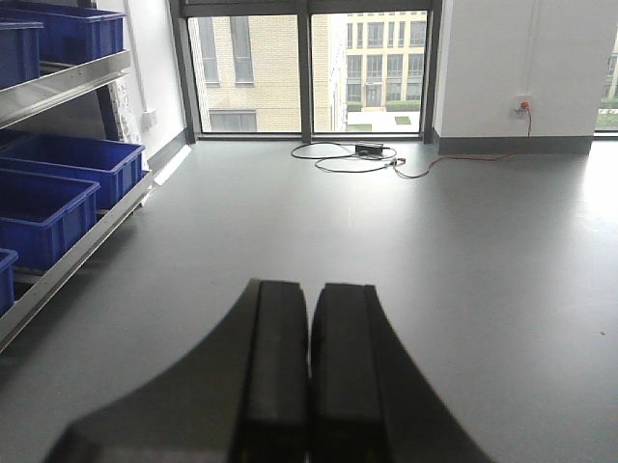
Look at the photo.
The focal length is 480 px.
point [132, 265] depth	1.91 metres.
point [419, 206] depth	2.26 metres.
point [127, 52] depth	2.05 metres.
point [159, 234] depth	2.14 metres.
